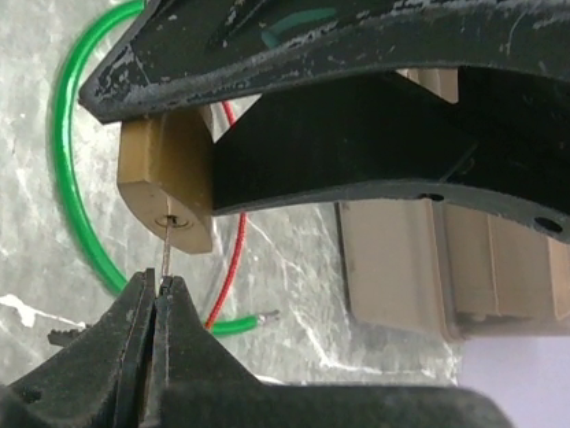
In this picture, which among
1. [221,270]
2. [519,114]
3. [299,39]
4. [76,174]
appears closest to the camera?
[299,39]

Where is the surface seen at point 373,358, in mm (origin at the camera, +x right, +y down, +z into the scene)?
(90, 154, 659)

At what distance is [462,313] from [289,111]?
409 millimetres

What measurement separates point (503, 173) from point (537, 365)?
637mm

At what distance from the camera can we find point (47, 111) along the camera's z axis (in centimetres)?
40.0

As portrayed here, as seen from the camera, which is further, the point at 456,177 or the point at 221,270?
the point at 221,270

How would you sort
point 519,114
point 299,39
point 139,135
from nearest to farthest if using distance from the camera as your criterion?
1. point 299,39
2. point 139,135
3. point 519,114

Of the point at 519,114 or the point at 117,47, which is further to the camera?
the point at 519,114

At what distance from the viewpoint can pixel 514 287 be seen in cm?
52.8

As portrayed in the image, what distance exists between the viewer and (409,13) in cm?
11.5

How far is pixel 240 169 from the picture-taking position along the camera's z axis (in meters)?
0.20

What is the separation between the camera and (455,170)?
179 millimetres

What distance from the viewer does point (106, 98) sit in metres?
0.14

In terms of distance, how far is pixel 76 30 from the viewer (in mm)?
422

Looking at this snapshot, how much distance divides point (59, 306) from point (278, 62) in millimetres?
323

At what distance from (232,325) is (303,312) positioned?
0.325 ft

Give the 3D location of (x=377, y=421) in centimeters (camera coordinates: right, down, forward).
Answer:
(0.5, 1.1, 3.4)

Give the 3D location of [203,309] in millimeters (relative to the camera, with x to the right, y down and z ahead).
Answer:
(-69, 79, 490)

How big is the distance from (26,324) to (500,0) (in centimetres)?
35.6

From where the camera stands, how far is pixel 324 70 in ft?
0.43

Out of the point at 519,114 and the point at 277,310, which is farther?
the point at 277,310

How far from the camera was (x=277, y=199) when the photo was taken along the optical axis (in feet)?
0.62

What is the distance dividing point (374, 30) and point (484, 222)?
0.45 meters
